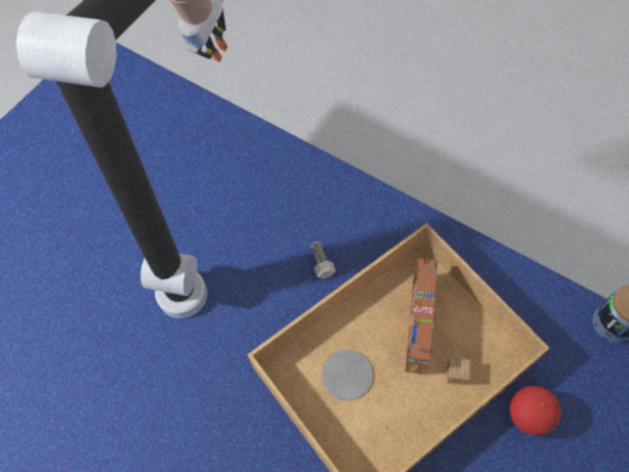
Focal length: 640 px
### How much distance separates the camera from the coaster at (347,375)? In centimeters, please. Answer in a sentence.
The camera is 112.2 centimeters from the coaster at (347,375).

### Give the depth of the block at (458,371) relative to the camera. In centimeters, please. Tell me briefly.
108.5 centimeters from the camera.

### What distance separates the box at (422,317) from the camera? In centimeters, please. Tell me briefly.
107.7 centimeters, roughly.

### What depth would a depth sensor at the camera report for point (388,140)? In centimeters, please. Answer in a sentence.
It's 249.9 centimeters away.

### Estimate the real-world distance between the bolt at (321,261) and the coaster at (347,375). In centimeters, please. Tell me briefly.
Roughly 21.7 centimeters.

